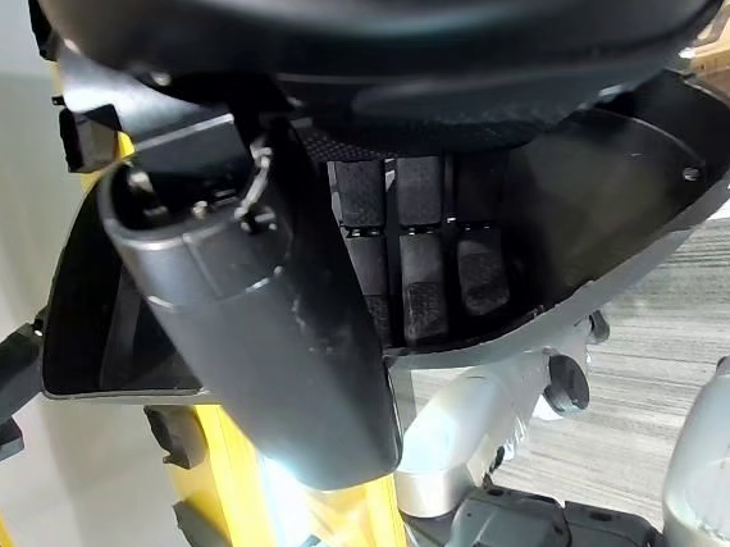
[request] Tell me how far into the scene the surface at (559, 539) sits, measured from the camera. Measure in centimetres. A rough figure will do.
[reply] 23 cm, roughly.
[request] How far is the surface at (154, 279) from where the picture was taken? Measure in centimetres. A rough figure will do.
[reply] Maybe 5 cm.
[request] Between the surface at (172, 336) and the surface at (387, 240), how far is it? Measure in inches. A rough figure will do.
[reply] Just about 3 in.
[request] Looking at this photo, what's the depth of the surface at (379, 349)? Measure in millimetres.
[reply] That's 77 mm.
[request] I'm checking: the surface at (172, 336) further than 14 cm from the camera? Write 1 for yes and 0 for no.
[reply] 0
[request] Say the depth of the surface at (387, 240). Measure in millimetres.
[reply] Around 129 mm.
